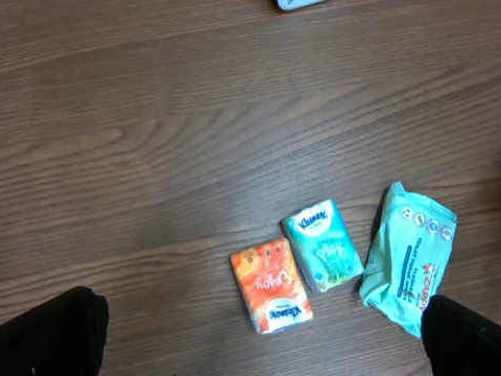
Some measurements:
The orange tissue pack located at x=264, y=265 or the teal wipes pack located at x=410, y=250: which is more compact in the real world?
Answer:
The orange tissue pack
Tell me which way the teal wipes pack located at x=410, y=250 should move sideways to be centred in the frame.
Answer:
Left
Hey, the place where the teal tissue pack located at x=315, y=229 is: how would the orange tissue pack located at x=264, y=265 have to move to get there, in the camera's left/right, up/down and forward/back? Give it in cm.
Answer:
Right: 4.6 centimetres / up: 3.0 centimetres / forward: 1.0 centimetres
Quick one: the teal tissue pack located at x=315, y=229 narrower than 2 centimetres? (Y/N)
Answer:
N
